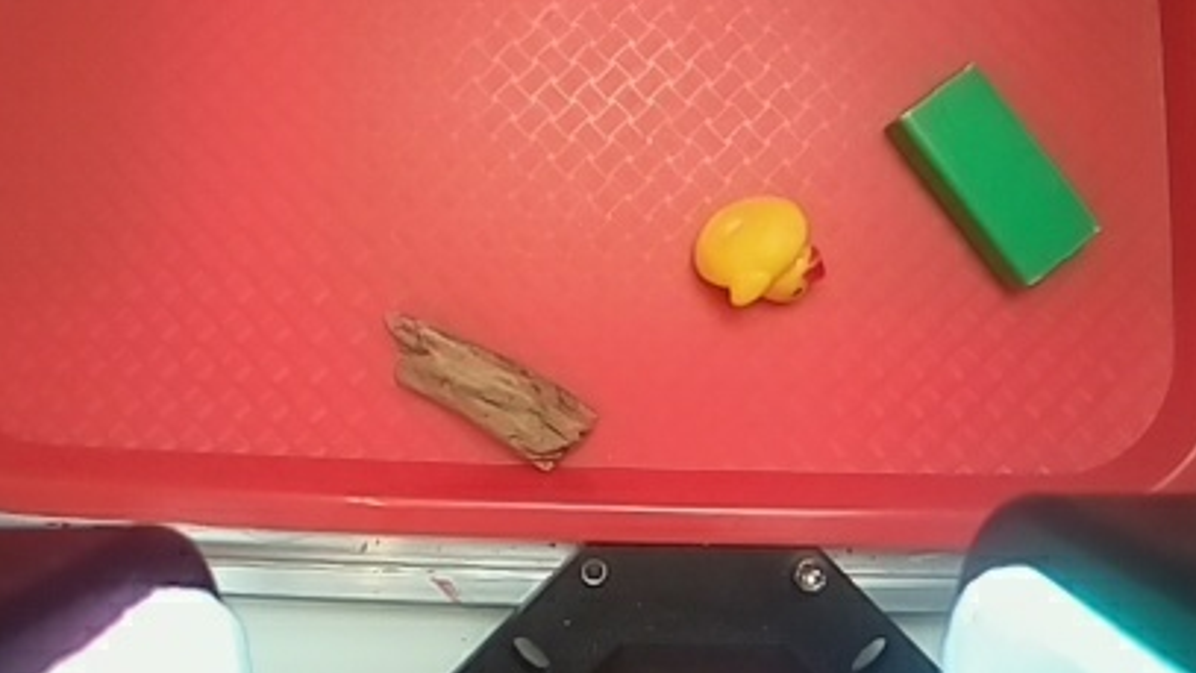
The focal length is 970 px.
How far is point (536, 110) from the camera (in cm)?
30.1
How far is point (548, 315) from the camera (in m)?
0.29
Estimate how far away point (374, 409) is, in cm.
29.3
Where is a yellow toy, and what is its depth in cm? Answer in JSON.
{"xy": [756, 254], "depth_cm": 28.2}
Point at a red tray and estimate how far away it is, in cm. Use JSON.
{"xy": [545, 492], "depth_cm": 27.8}
